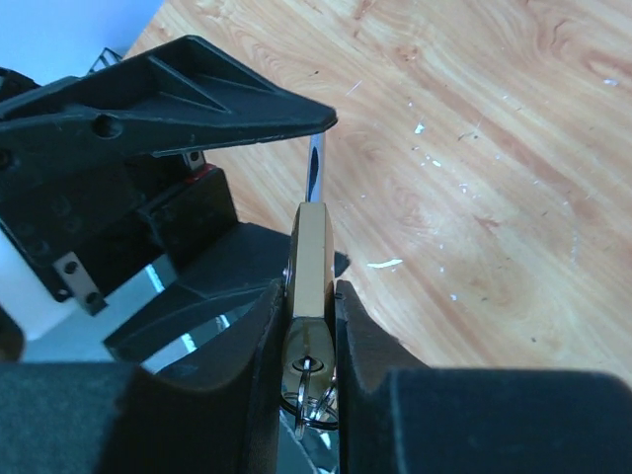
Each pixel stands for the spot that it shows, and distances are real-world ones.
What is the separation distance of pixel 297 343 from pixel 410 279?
0.961 feet

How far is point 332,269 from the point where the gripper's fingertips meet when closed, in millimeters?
22

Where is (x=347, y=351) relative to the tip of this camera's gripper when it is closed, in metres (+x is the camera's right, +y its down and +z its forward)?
(0.007, 0.005, -0.063)

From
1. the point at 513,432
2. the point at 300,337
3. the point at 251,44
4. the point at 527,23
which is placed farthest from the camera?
the point at 251,44

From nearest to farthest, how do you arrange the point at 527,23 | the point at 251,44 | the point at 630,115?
the point at 630,115 → the point at 527,23 → the point at 251,44

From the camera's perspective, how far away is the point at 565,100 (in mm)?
350

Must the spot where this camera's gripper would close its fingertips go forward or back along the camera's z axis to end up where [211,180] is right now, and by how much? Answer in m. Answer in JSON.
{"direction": "forward", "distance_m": 0.079}

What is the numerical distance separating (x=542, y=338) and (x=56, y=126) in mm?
345

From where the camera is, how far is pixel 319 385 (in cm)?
11.8

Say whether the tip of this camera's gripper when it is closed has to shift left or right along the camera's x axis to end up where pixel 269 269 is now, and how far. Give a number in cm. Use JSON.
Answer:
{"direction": "left", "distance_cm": 2.3}

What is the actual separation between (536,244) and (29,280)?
1.126 ft

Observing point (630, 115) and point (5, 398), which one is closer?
point (5, 398)

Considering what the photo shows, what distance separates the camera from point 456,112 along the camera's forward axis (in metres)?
0.396

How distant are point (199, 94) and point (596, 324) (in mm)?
321

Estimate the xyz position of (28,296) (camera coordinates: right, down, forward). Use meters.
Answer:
(-0.122, 0.025, 0.183)

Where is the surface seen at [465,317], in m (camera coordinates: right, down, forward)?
(0.129, 0.069, 0.361)

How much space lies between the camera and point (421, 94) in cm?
41.7

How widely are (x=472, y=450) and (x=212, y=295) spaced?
19.1cm

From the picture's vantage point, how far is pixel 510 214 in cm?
35.7

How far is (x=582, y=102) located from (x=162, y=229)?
343 mm

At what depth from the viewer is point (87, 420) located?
0.032 m

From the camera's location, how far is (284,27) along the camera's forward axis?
1.720 ft

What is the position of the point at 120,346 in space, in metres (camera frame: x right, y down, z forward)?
(-0.090, 0.050, 0.199)

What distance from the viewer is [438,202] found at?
0.390 metres

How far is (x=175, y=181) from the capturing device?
0.223 meters

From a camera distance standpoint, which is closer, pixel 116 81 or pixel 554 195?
pixel 116 81

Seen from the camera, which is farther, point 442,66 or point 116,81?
point 442,66
